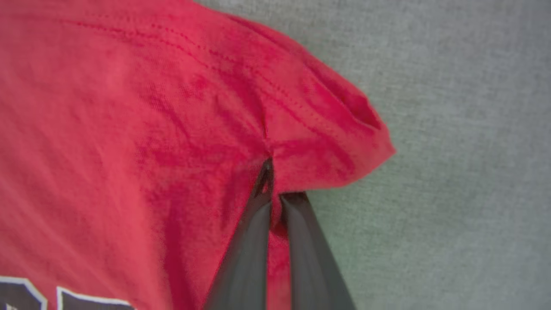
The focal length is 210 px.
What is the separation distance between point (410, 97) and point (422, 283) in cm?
10.3

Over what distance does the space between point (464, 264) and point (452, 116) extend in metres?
0.087

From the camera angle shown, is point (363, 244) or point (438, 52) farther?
point (363, 244)

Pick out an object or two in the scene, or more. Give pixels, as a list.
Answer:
- garment (301, 128)

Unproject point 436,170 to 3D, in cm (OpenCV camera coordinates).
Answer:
(7.0, 0.8, 8.9)

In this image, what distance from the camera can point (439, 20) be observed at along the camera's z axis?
0.238 feet

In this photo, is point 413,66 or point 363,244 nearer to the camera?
point 413,66

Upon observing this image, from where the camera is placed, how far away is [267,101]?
0.273ft

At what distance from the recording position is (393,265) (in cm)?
10.4

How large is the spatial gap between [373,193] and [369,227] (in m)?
0.018

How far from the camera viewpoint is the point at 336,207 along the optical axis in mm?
90

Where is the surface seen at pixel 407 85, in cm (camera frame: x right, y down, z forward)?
(5.0, -2.6, 7.8)

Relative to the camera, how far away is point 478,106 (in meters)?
0.083

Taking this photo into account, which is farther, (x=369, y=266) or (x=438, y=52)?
(x=369, y=266)

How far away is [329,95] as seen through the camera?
80 millimetres

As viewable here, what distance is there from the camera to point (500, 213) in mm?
100

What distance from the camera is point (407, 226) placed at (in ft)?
0.318
